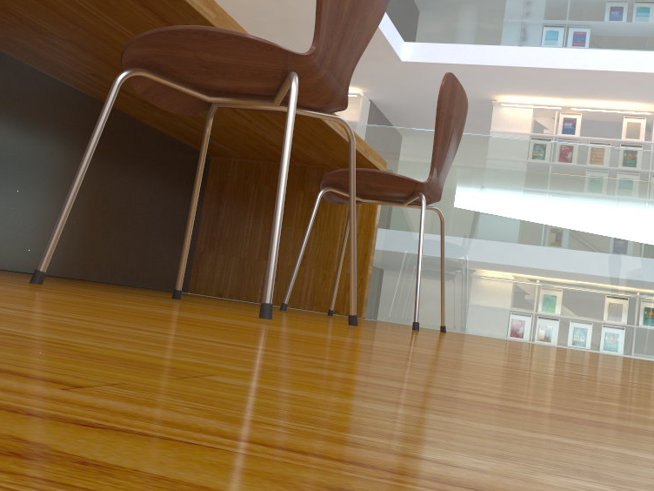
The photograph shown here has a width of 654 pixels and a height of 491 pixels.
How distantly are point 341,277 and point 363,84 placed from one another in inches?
265

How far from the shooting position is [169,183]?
2872 millimetres

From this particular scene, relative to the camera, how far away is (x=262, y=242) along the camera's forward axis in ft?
9.96

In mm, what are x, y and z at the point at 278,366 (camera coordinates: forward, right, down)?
(323, -20, 50)

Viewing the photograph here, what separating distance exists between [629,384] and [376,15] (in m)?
0.93

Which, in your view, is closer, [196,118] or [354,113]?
[196,118]

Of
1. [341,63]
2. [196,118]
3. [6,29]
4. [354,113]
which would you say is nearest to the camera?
[341,63]

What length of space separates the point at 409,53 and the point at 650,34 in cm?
248

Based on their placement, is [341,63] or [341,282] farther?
[341,282]

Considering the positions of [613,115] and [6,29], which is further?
[613,115]

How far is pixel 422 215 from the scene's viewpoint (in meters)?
2.01

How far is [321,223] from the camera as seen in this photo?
2.97 meters

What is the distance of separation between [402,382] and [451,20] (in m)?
8.41

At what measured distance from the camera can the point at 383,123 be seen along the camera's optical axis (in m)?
10.7

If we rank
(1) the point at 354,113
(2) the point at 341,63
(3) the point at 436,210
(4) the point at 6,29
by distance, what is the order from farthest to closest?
(1) the point at 354,113 > (3) the point at 436,210 > (4) the point at 6,29 > (2) the point at 341,63

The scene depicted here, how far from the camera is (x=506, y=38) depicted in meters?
8.03

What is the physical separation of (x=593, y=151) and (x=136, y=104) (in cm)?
166

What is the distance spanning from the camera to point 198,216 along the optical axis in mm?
3114

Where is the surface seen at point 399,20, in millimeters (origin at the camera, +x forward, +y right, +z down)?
(8438, 805, -2496)

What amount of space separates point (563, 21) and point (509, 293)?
5873mm

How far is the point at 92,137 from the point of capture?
1173 mm

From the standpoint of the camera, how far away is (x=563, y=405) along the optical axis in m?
0.32

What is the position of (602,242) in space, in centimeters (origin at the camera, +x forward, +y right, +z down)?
(281, 102, -1)
